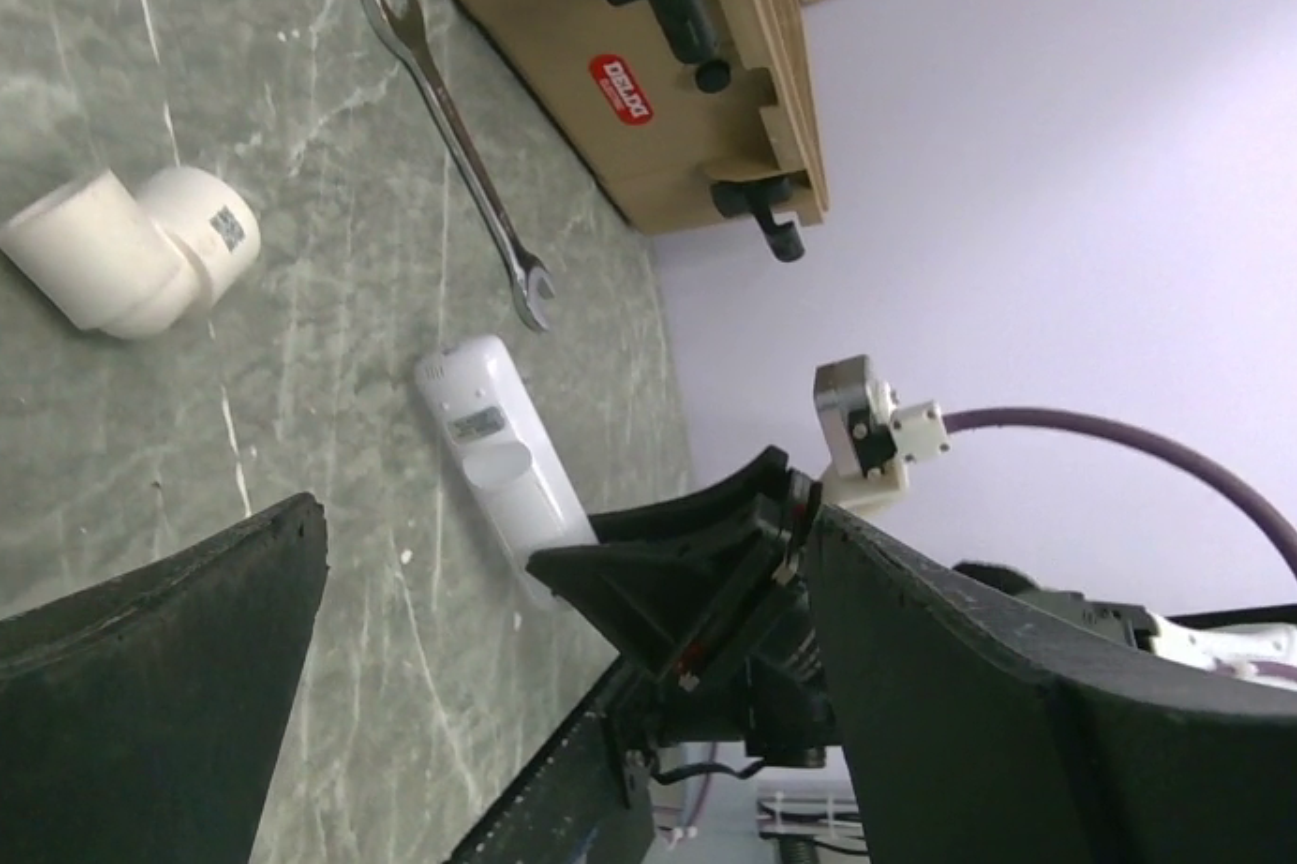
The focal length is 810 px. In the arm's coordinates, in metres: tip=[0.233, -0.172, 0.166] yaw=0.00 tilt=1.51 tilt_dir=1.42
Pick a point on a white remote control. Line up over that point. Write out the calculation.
White remote control: pixel (465, 375)
Where the gripper would land: (15, 606)
Gap right in the picture ≈ 0.126 m
Gap up in the picture ≈ 0.135 m
Picture right, in the arm's axes = (cos(yaw), sin(yaw)) = (cos(0.00), sin(0.00)) = (1.000, 0.000)
Picture up, in the arm's axes = (-sin(yaw), cos(yaw)) = (0.000, 1.000)
Move = gap right × picture right + gap up × picture up = 0.126 × (1.000, 0.000) + 0.135 × (0.000, 1.000) = (0.126, 0.135) m
Target = tip + move = (0.233, -0.172) + (0.126, 0.135) = (0.359, -0.037) m
Distance to move = √(0.126² + 0.135²) = 0.185 m
Lined up already (within 0.02 m)? 0.185 ≥ 0.02, so no
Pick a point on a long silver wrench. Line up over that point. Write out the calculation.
Long silver wrench: pixel (388, 0)
Where the gripper would land: (15, 606)
Gap right in the picture ≈ 0.060 m
Gap up in the picture ≈ 0.333 m
Picture right, in the arm's axes = (cos(yaw), sin(yaw)) = (cos(0.00), sin(0.00)) = (1.000, 0.000)
Picture up, in the arm's axes = (-sin(yaw), cos(yaw)) = (0.000, 1.000)
Move = gap right × picture right + gap up × picture up = 0.060 × (1.000, 0.000) + 0.333 × (0.000, 1.000) = (0.060, 0.333) m
Target = tip + move = (0.233, -0.172) + (0.060, 0.333) = (0.293, 0.161) m
Distance to move = √(0.060² + 0.333²) = 0.338 m
Lined up already (within 0.02 m)? 0.338 ≥ 0.02, so no
